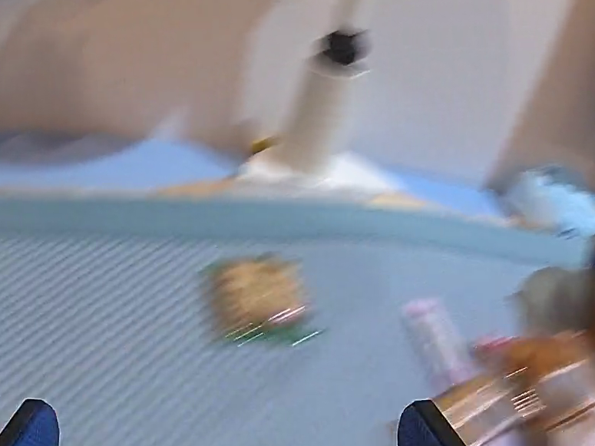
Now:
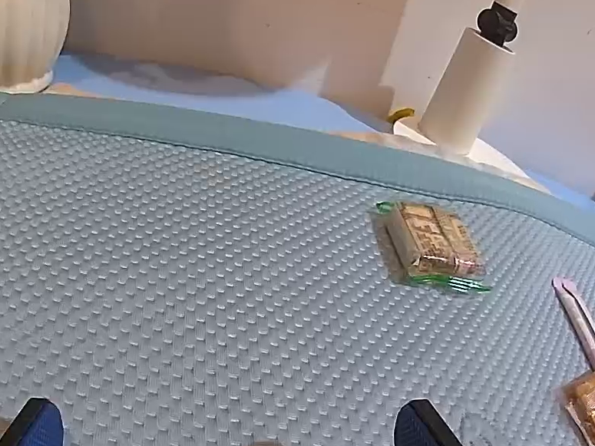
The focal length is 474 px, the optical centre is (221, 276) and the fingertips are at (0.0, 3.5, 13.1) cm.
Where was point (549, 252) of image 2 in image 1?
[400, 275]
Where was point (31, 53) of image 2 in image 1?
out of view
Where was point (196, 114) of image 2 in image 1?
[47, 199]
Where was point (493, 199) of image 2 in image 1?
[338, 232]
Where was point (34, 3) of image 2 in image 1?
out of view
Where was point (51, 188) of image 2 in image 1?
out of view
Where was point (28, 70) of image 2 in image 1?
out of view
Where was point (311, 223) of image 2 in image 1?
[144, 295]
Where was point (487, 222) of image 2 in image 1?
[330, 258]
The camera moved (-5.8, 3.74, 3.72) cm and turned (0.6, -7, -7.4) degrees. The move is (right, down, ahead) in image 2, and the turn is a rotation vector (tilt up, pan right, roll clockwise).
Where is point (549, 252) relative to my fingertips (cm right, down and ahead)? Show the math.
Match in image 1: (400, 275)
Lens distortion: too large to triangulate
Depth by eye ≈ 26.8 cm
Right of the camera ≈ 22.5 cm
Down from the camera ≈ -1.7 cm
From the fingertips = (right, down, depth) - fingertips = (22.5, -1.7, 26.8) - (0.0, 3.5, 13.1) = (22.5, -5.2, 13.7) cm
Between the fingers? no
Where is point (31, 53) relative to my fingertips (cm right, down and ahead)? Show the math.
Match in image 1: out of view, so can't triangulate
Depth by eye ≈ 26.5 cm
Right of the camera ≈ -12.3 cm
Down from the camera ≈ -14.5 cm
From the fingertips = (right, down, depth) - fingertips = (-12.3, -14.5, 26.5) - (0.0, 3.5, 13.1) = (-12.3, -18.0, 13.4) cm
Between the fingers? no
